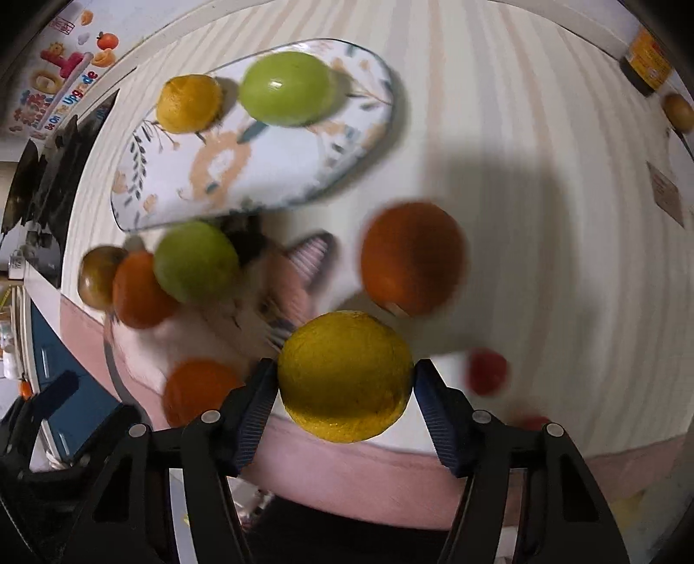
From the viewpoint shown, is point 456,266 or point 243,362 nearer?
point 456,266

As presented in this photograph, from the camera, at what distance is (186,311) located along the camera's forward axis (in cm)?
18.7

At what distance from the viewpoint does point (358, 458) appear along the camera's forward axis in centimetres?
15.6

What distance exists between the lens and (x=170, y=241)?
13.2 cm

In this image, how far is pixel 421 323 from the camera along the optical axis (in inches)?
5.91

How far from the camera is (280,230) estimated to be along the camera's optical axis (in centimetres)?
17.0

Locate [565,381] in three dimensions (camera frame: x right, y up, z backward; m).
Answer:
(0.148, -0.058, -0.127)

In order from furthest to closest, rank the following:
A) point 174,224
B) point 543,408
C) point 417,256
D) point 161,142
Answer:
point 161,142
point 174,224
point 543,408
point 417,256

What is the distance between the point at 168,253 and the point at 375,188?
13.1cm

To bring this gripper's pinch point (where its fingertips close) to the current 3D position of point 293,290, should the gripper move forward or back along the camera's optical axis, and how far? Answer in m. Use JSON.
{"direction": "forward", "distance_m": 0.038}

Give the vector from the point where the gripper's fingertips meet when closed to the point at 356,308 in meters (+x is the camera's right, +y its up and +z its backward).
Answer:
(0.006, 0.028, -0.029)

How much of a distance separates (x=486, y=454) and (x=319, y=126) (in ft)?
0.64

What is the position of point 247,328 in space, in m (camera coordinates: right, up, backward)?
(-0.066, -0.023, -0.174)

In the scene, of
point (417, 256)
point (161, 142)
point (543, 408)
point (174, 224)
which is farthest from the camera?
point (161, 142)

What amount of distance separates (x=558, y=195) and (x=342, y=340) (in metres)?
0.17

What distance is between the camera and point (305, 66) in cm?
11.2

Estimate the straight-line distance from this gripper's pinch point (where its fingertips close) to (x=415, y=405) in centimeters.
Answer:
5.6

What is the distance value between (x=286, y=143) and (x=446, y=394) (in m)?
0.18

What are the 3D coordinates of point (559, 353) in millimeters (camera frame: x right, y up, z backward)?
(139, -38, -130)

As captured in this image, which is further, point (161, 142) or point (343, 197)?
point (161, 142)

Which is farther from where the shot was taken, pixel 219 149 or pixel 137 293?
pixel 219 149

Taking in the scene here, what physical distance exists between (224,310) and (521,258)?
201 millimetres

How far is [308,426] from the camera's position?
0.10 metres

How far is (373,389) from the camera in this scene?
0.290ft

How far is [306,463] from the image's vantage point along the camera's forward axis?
0.16 m

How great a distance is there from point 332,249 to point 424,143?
0.09 m

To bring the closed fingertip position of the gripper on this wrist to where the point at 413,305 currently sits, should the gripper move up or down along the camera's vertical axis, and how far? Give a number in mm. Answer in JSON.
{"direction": "up", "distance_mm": 32}
